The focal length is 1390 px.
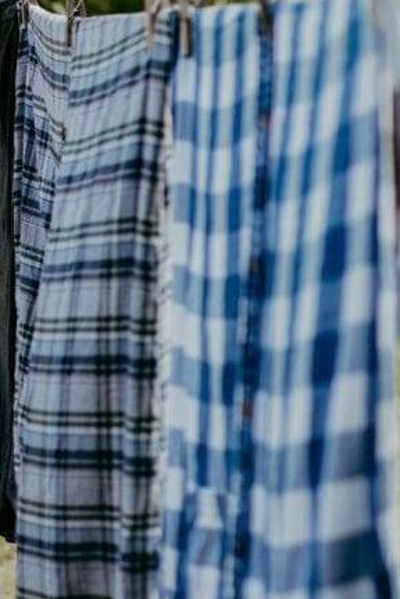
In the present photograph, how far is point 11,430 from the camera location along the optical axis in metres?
2.42

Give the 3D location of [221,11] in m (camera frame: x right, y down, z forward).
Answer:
(0.03, -0.34, 1.65)

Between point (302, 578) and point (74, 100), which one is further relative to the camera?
point (74, 100)

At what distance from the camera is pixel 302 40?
1.49 metres

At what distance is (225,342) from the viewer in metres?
1.57

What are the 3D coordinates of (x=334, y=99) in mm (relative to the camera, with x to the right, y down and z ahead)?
(137, -205, 1423)

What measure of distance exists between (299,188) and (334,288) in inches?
5.0

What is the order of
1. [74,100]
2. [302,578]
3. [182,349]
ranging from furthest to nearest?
[74,100], [182,349], [302,578]

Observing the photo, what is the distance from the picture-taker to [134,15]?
1.91 meters

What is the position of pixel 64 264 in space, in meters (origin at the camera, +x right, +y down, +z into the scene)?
(-0.19, -0.05, 1.94)

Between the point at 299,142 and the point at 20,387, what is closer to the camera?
the point at 299,142

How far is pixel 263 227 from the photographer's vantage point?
5.06ft

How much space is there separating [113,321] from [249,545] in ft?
1.49

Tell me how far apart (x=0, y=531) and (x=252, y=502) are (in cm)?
93

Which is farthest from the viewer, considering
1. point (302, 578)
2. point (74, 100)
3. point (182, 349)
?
point (74, 100)

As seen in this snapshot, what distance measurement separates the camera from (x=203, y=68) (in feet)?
5.51

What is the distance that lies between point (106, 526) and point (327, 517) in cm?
58

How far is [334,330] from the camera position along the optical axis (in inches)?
55.0

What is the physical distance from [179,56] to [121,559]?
2.10 feet

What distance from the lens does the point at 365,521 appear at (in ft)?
4.47

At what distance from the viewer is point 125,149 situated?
6.05ft

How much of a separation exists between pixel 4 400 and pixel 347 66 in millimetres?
1291
